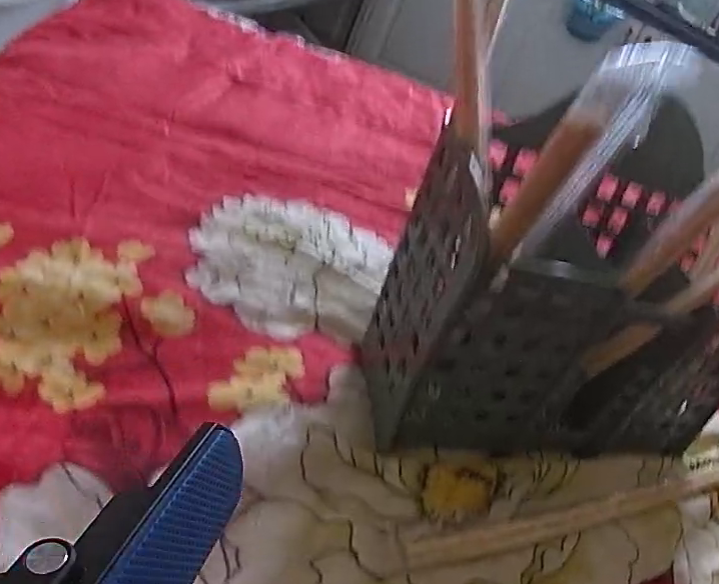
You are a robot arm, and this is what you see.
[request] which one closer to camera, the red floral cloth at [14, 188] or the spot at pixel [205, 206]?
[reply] red floral cloth at [14, 188]
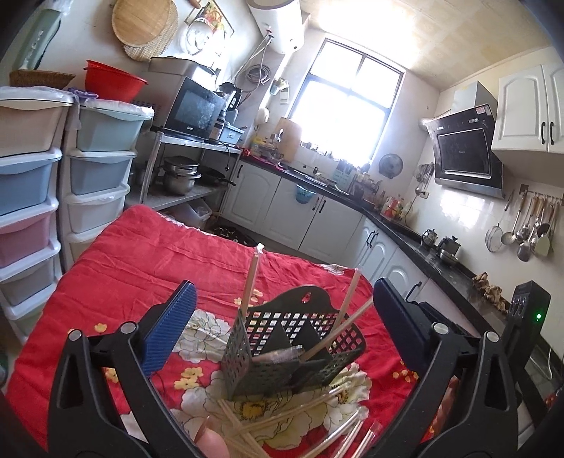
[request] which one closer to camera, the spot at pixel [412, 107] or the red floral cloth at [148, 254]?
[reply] red floral cloth at [148, 254]
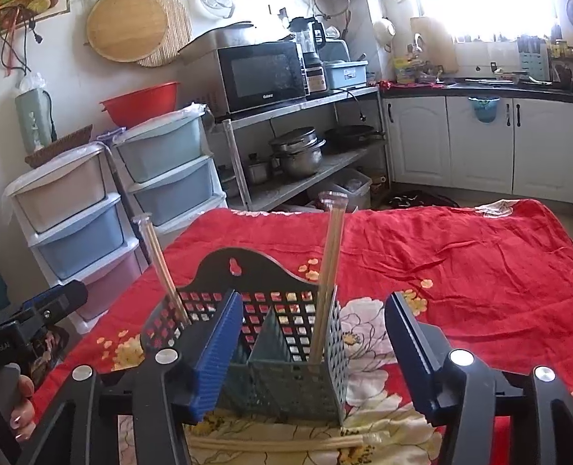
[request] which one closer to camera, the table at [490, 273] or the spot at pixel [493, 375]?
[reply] spot at pixel [493, 375]
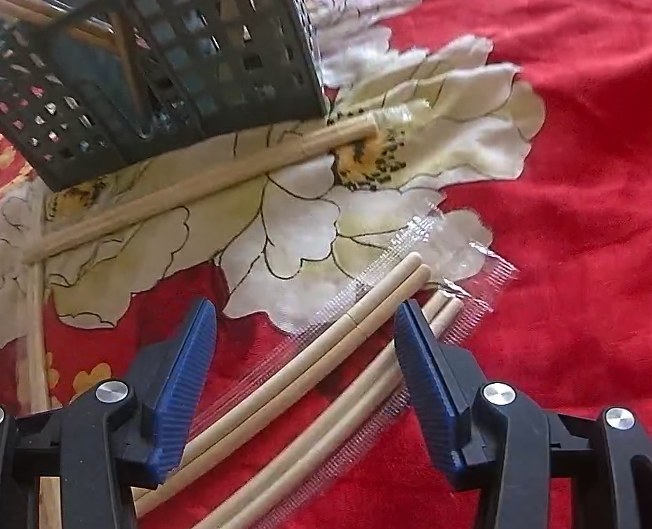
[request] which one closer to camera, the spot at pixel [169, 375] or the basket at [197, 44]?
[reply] spot at pixel [169, 375]
